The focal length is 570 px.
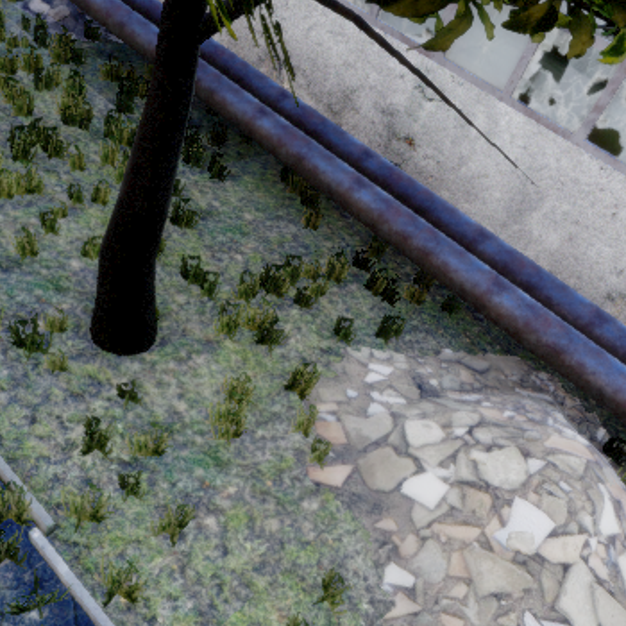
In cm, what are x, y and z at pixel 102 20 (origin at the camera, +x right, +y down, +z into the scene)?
(-398, -554, 1118)

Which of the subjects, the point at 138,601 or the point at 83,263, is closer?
the point at 138,601

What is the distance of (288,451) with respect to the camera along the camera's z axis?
6161mm

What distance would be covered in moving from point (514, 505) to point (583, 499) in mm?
726

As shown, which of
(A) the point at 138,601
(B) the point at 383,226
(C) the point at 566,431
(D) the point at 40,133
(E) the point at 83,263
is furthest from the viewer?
(D) the point at 40,133

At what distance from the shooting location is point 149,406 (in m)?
6.05

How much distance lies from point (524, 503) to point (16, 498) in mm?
4556

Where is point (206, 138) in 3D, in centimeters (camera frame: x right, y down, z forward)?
(-199, -327, 1096)

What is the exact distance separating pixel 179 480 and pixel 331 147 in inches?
249

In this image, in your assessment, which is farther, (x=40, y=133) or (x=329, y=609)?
(x=40, y=133)

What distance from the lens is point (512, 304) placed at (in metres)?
7.52

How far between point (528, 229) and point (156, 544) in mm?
7284

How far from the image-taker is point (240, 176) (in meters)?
10.3

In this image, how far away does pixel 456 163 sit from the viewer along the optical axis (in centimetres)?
969

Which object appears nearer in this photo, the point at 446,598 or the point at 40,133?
the point at 446,598

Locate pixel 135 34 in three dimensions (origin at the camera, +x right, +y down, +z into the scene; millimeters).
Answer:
(-3234, -5055, 10702)

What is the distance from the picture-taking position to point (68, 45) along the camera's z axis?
11.2m

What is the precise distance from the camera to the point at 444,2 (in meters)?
2.54

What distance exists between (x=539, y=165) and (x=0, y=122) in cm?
842

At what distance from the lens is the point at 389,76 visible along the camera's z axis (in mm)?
10013

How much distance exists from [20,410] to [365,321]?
15.1 ft

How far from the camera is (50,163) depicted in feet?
28.9

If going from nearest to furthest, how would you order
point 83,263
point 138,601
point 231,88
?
point 138,601
point 83,263
point 231,88
